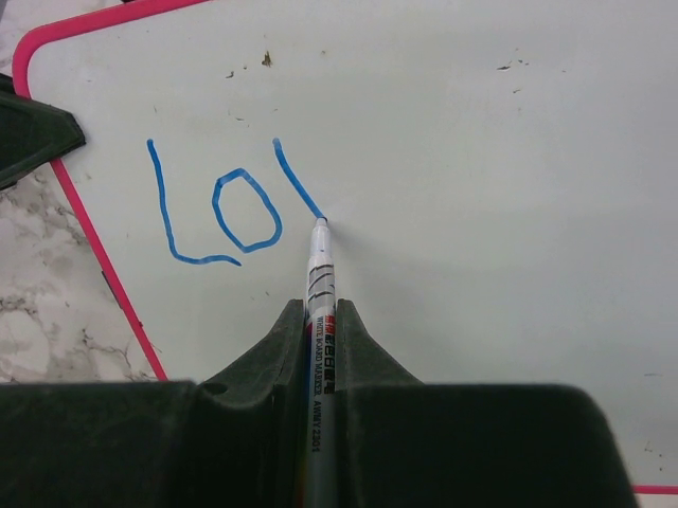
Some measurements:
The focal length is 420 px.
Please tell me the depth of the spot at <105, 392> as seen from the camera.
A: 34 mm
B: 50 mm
A
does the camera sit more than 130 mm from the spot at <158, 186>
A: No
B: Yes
B
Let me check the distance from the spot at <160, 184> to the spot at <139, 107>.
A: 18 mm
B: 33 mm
B
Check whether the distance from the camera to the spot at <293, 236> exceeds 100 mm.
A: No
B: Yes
B
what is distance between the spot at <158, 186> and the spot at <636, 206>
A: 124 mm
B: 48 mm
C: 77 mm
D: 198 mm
D
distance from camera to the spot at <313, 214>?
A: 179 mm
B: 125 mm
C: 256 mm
A
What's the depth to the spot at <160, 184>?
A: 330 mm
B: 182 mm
B
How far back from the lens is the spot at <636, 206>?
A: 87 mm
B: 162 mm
B
